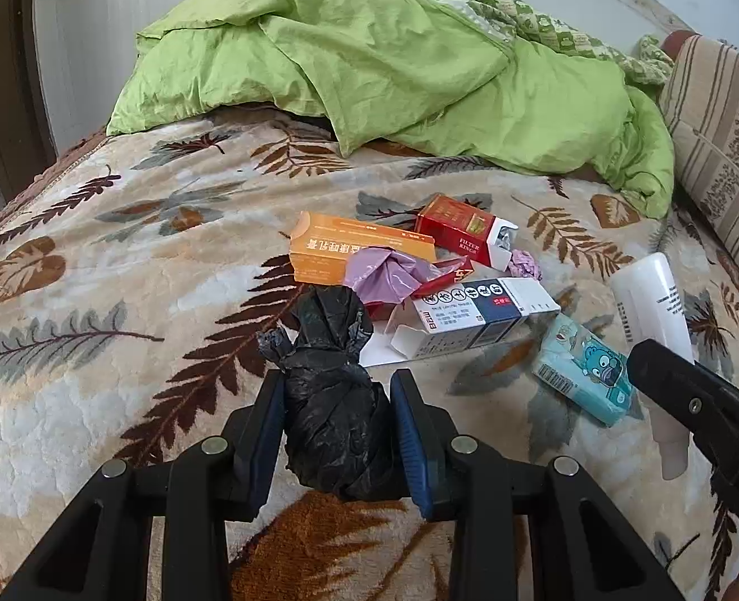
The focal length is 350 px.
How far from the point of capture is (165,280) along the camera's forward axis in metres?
0.222

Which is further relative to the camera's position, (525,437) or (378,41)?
(378,41)

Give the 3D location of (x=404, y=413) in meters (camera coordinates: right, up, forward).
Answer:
(0.011, -0.033, 0.098)

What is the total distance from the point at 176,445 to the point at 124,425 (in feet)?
0.112

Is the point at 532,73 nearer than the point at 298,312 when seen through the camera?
No

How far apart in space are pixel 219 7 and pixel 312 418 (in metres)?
0.586

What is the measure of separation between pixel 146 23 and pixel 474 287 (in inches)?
37.36

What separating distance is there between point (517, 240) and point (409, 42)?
32.1 centimetres

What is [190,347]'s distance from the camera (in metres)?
0.187

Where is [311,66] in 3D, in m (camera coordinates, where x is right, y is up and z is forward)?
(-0.068, 0.300, 0.364)

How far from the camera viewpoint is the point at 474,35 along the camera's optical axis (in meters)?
0.415

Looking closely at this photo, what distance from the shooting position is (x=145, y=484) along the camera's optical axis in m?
0.062

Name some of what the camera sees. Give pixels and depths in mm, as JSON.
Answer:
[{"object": "bed", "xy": [88, 264], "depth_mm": 225}, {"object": "black bag", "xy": [336, 399], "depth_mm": 101}]

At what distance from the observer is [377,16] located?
0.361 m

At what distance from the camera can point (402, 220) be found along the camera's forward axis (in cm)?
31.6

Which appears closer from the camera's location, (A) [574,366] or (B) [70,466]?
(B) [70,466]

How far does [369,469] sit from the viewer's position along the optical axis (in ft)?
0.307

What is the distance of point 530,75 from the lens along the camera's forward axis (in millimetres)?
456
